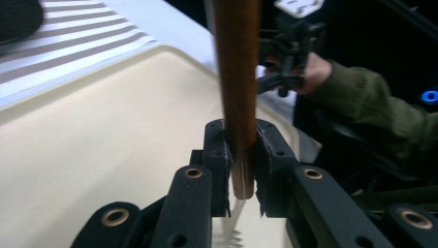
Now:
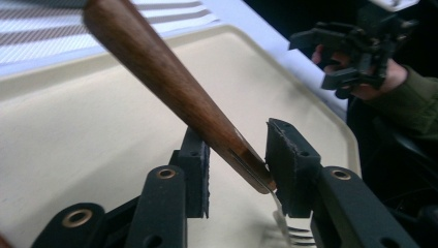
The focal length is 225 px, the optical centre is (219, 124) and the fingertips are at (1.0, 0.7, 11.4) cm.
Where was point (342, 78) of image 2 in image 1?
[267, 82]
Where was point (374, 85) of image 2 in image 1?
[296, 84]
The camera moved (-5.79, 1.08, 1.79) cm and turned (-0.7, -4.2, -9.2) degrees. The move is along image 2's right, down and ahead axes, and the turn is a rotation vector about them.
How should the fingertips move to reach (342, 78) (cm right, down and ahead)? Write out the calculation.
Match in image 1: (267, 82)
Lens distortion: small
Corrected for the turn = (267, 82) rotated by (0.7, 4.2, 9.2) degrees = (291, 88)
Disparity in x = 291 − 342 = -51 px
Pixels from centre = 291 − 219 = 72 px
Depth = (focal length × move right − pixels from centre × move ahead) / disparity = (225 × (-5.79) − 72 × 1.79) / (-51) = (-1302.75 − 128.88) / (-51) = -1431.63 / (-51) = 28.1 cm
Right of the camera ≈ 15.6 cm
Down from the camera ≈ -5.8 cm
From the fingertips = (right, down, depth) − fingertips = (15.6, -5.8, 28.1) − (1.0, 0.7, 11.4) = (14.6, -6.5, 16.7) cm
Between the fingers? no
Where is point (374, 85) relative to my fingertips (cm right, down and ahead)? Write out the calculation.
Match in image 1: (296, 84)
Lens distortion: small
Corrected for the turn = (296, 84) rotated by (0.7, 4.2, 9.2) degrees = (321, 95)
Disparity in x = 321 − 374 = -53 px
Pixels from centre = 321 − 219 = 102 px
Depth = (focal length × move right − pixels from centre × move ahead) / disparity = (225 × (-5.79) − 102 × 1.79) / (-53) = (-1302.75 − 182.58) / (-53) = -1485.33 / (-53) = 28.0 cm
Right of the camera ≈ 19.6 cm
Down from the camera ≈ -4.9 cm
From the fingertips = (right, down, depth) − fingertips = (19.6, -4.9, 28.0) − (1.0, 0.7, 11.4) = (18.6, -5.6, 16.6) cm
Between the fingers? no
